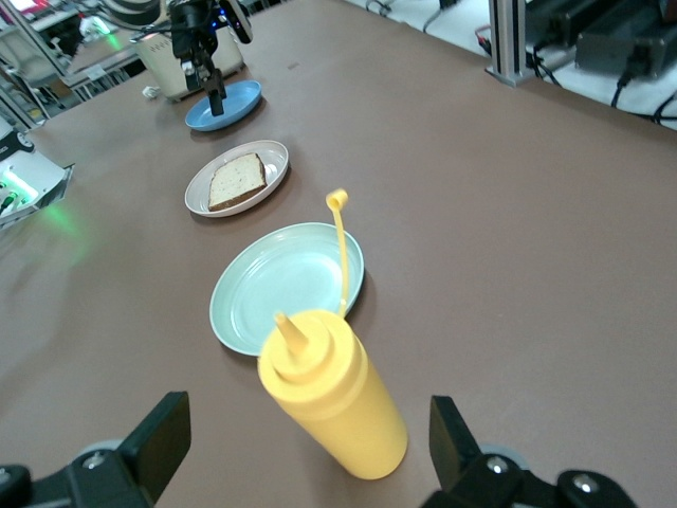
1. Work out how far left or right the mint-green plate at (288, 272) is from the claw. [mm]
Something like 54 mm left.
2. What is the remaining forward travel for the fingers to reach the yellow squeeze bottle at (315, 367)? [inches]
2.4 in along the approach axis.
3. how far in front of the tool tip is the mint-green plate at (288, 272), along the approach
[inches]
Estimated 14.4 in.
